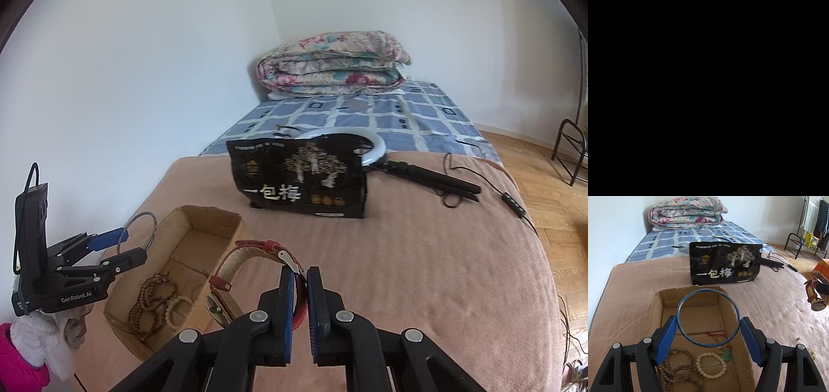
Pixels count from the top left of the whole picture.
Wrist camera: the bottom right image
What's the depth of pixel x=621, y=311 in this frame? Report lengths in centimeters. Reply in plain English.
Pixel x=621, y=311 sits 26.9 centimetres from the camera.
Distance, the cardboard box at x=656, y=301 to pixel x=721, y=321? Report lengths in centimeters. Reply in plain English.
Going straight from the cardboard box at x=656, y=301 to pixel x=721, y=321 covers 16.4 centimetres.
Distance, the pink blanket at x=772, y=305 to pixel x=663, y=350? Report lengths in centimeters. Reply in plain English.
Taking depth into account, the pink blanket at x=772, y=305 and pixel x=663, y=350 are 34.8 centimetres apart.
which one is more distant the cardboard box at x=656, y=301 or the pink blanket at x=772, y=305
Reply in plain English.
When the cardboard box at x=656, y=301 and the pink blanket at x=772, y=305 are compared by camera distance, the farther is the pink blanket.
So is pixel x=640, y=349 further from the camera than 3.4 centimetres, would you say? Yes or no?
yes
How far back from the lens is pixel x=663, y=350? Report lengths in centimeters. Reply in plain English.
Pixel x=663, y=350 appears at a camera distance of 7.7 centimetres.
Of pixel x=706, y=220 and pixel x=657, y=217, which one is farther from the camera? Reply in plain English.
Out of pixel x=657, y=217 and pixel x=706, y=220, the one further from the camera is pixel x=706, y=220.
Report the depth value at pixel x=721, y=321. Report lengths in centimeters. Reply in plain English.
The depth of pixel x=721, y=321 is 27.7 centimetres.
